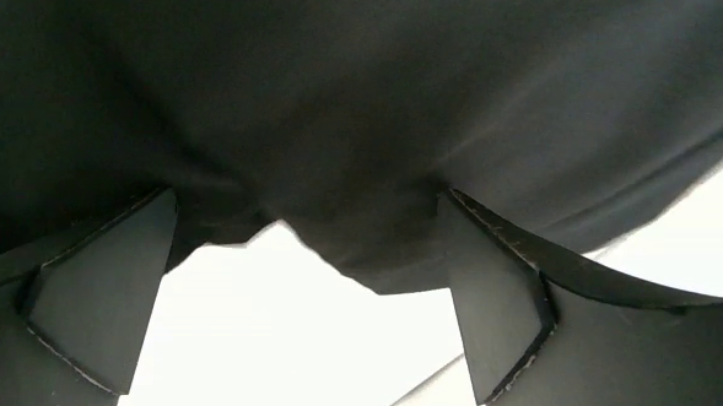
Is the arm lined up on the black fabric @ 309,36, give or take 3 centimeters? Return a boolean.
false
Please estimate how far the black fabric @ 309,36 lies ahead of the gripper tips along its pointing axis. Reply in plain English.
Still 1.6 centimeters.
